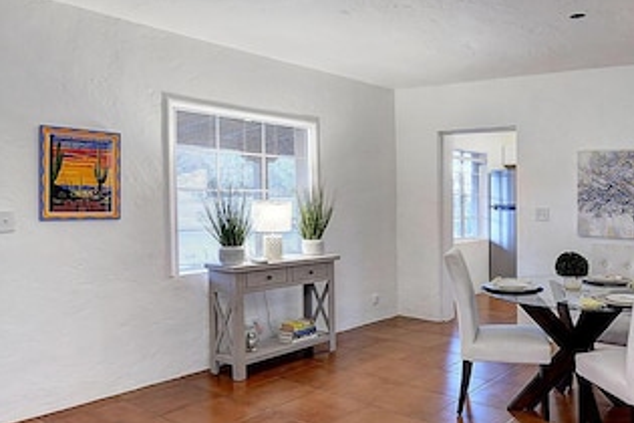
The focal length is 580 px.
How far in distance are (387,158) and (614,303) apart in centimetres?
366

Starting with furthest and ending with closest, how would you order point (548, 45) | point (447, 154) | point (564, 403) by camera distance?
point (447, 154) > point (548, 45) > point (564, 403)

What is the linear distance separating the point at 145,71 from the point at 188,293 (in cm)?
155

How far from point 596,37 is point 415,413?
2.79 metres

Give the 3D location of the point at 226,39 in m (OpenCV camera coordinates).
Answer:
(-0.58, -1.20, 4.55)

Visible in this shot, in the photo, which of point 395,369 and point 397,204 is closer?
point 395,369

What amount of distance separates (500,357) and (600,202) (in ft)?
6.98

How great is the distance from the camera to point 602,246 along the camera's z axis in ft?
13.1

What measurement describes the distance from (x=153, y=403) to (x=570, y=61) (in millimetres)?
3956

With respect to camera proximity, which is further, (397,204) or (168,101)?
(397,204)

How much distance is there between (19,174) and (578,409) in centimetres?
347

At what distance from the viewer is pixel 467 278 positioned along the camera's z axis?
3.28 m

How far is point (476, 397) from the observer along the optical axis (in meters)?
3.56

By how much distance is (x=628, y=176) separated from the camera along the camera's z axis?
14.4ft

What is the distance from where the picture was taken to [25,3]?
3859mm

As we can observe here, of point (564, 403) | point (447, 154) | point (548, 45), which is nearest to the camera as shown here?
point (564, 403)

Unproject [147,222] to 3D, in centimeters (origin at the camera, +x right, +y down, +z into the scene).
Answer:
(-111, 10, 435)

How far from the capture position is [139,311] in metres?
4.28

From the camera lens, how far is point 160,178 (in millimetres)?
4439

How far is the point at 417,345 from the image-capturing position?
4.96 m

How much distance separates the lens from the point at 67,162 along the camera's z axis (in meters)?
3.99

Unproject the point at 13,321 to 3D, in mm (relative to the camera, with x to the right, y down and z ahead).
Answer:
(-1684, 658, 3735)
